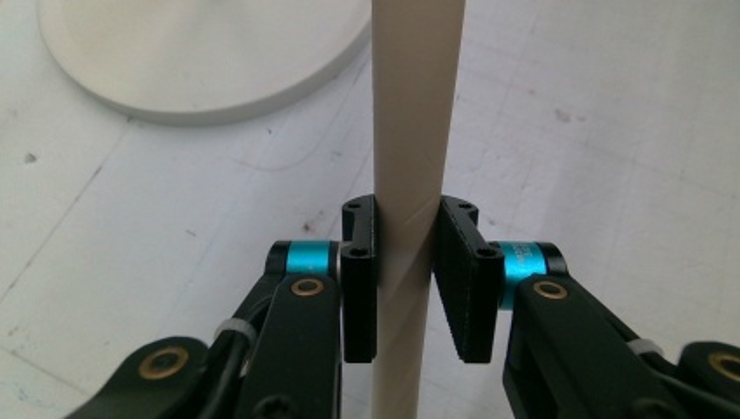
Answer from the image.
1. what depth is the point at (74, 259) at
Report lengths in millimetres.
Approx. 183 mm.
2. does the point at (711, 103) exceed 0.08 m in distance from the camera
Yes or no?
Yes.
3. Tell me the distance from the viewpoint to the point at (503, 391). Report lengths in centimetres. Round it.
Approx. 16 cm.
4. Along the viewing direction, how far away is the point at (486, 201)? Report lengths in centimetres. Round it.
Approx. 19 cm.
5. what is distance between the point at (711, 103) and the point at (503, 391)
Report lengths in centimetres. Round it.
Approx. 19 cm.
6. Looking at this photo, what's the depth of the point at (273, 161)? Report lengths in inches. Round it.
Approx. 8 in.
